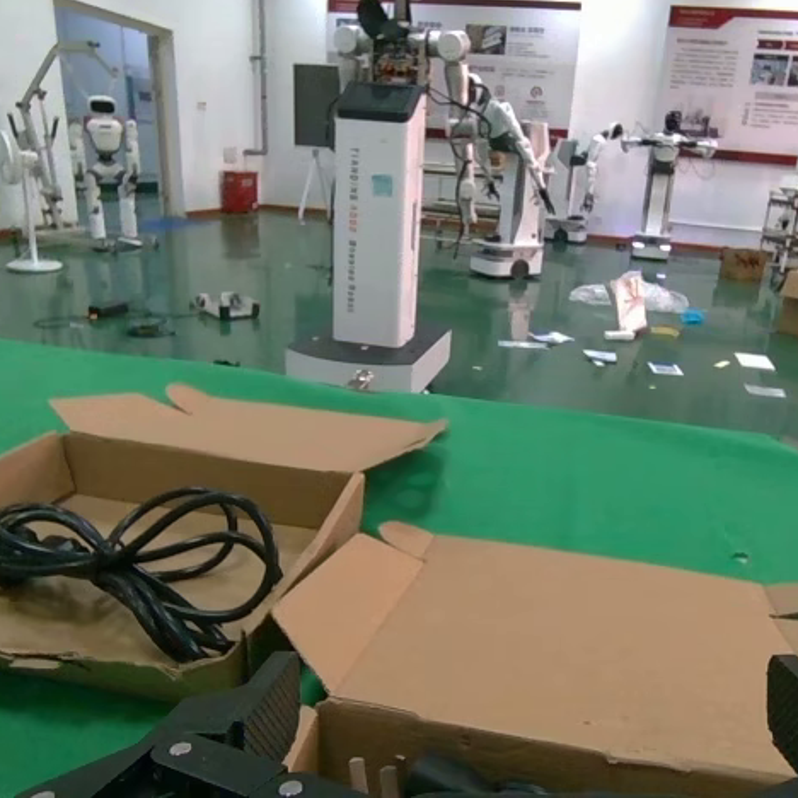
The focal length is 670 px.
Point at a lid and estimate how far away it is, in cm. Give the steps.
Position in the image: (258, 432)
Edges: (52, 401), (413, 450)
Span in pixels = √((413 − 52)² + (450 − 401)²) = 364 px
Actual span ≈ 31.2 cm
Distance from the camera = focal length × actual span ÷ span in pixels = 670 × 31.2 ÷ 364 = 57.4 cm
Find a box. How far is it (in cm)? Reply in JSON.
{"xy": [132, 447], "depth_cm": 51.3}
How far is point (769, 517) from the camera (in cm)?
57.8
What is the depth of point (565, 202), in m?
6.743
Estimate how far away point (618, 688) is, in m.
0.326
